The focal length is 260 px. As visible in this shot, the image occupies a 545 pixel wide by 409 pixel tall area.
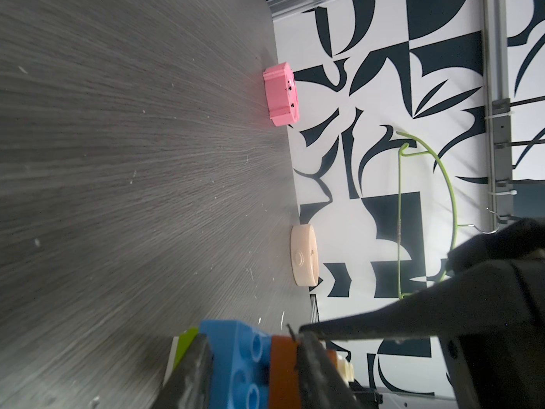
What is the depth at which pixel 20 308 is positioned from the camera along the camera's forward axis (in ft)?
0.278

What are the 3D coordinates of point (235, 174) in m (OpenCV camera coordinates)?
(-0.043, -0.032, 0.295)

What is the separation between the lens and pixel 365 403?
0.424m

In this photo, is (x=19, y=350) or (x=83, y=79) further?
(x=83, y=79)

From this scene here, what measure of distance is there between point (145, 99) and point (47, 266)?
10.7cm

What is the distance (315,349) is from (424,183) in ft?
2.223

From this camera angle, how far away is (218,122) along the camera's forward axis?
0.869ft

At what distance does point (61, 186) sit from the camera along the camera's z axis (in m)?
0.103

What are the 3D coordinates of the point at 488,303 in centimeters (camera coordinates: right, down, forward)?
(7.0, 3.0, 9.2)

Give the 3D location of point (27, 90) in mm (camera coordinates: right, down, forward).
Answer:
(-96, -42, 93)

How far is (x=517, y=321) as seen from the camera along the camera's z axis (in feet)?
0.294

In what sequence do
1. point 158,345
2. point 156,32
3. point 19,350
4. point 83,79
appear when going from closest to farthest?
point 19,350, point 83,79, point 158,345, point 156,32

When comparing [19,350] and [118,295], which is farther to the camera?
[118,295]

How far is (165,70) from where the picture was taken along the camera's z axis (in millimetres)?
183

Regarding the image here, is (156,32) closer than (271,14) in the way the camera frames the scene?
Yes

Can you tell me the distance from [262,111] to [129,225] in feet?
1.162

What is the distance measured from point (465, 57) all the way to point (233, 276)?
67.4cm

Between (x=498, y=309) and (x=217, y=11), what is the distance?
33.7 cm

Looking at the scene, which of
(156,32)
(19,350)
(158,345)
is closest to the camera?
(19,350)

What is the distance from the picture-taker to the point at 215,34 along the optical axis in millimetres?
279

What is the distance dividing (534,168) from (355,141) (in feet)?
1.185

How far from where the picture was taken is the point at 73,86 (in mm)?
112

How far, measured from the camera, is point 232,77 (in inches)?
12.61
